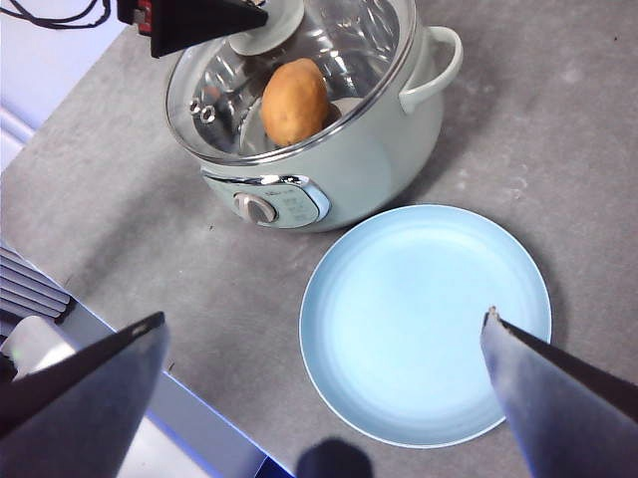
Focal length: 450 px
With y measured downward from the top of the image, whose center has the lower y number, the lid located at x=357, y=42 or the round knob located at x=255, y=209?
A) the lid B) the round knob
A) the lid
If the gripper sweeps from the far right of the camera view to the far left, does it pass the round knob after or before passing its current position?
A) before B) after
B) after
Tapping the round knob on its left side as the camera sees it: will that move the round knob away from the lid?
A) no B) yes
A) no
